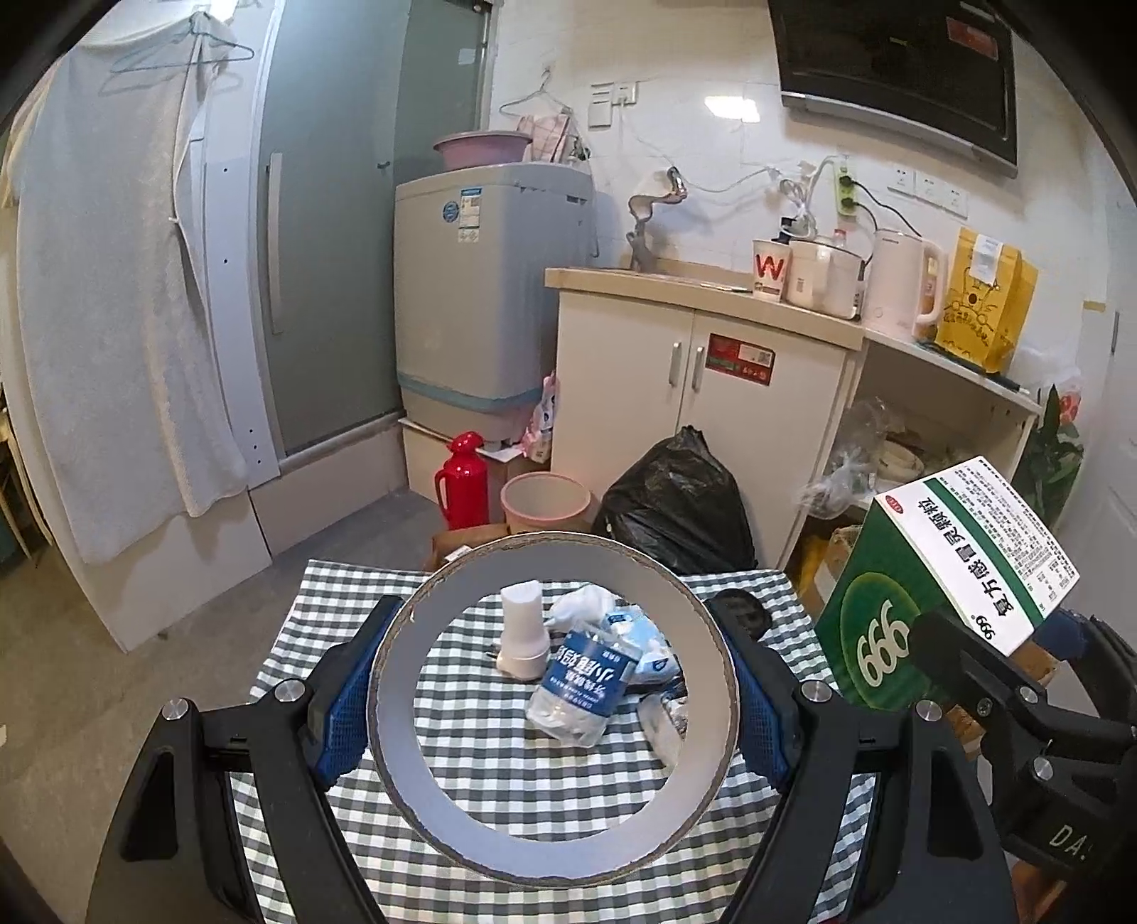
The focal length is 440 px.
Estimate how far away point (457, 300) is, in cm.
106.0
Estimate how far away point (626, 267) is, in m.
1.25
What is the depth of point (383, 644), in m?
0.09
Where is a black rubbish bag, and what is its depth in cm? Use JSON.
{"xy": [676, 505], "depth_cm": 91.0}
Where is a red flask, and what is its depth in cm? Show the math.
Pixel: (463, 473)
Edges: (434, 483), (487, 477)
Apparent span = √((487 − 434)² + (483 − 477)²) = 53 px
Actual span ≈ 14.8 cm
Distance from the camera = focal length × actual span ÷ apparent span = 440 × 14.8 ÷ 53 = 122.9 cm
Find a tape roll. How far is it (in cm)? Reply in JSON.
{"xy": [610, 854], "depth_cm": 6.6}
